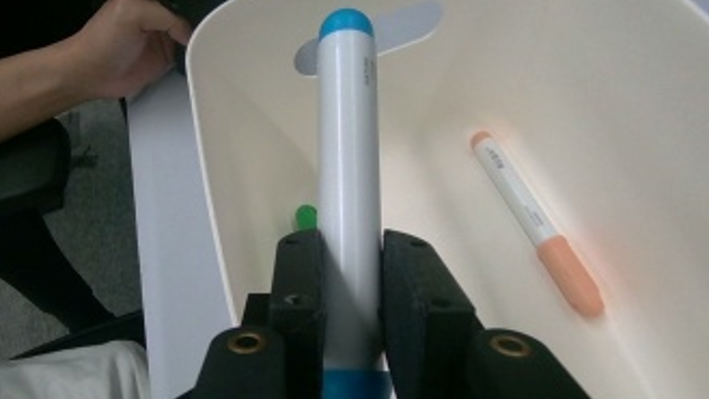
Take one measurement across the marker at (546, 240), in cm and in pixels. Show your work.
True span ≈ 13.0 cm
Endpoints: (478, 135), (596, 315)
Apparent span = sqrt((596 - 478)^2 + (315 - 135)^2) = 215 px
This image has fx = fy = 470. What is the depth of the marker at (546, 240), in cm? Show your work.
Depth = focal length * true span / apparent span = 470 * 13.0 / 215 = 28.4 cm
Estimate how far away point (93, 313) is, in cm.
58.4
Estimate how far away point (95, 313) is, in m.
0.587
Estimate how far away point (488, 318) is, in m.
0.262
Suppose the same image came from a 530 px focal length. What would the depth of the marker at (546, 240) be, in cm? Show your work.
Depth = focal length * true span / apparent span = 530 * 13.0 / 215 = 32.0 cm
